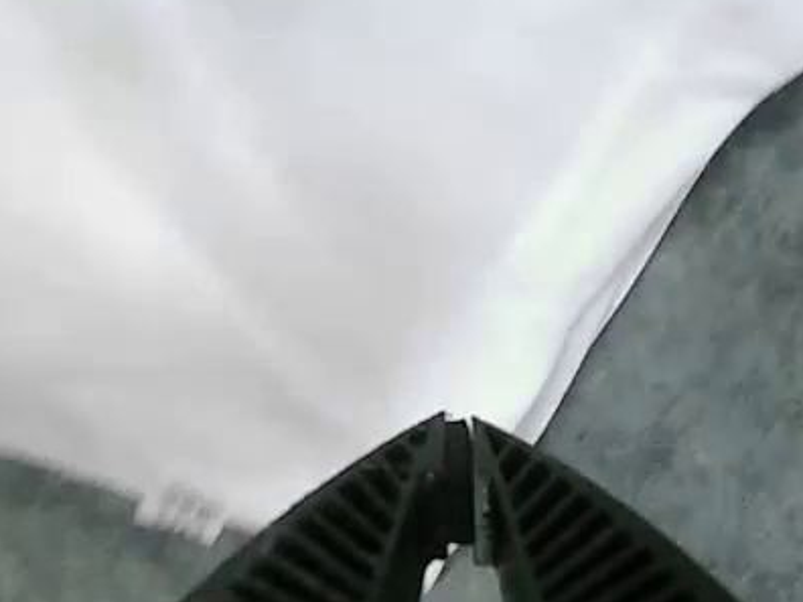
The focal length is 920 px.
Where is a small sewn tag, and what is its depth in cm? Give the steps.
Position in the image: (179, 511)
Edges: (141, 500), (224, 526)
Size in pixels = sqrt((224 - 141)^2 + (526 - 500)^2) = 87 px
Physical size: about 1.8 cm
Depth = focal length * physical size / size in pixels = 920 * 1.8 / 87 = 19.0 cm
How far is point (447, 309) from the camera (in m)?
0.170
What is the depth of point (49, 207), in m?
0.163
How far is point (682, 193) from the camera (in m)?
0.158
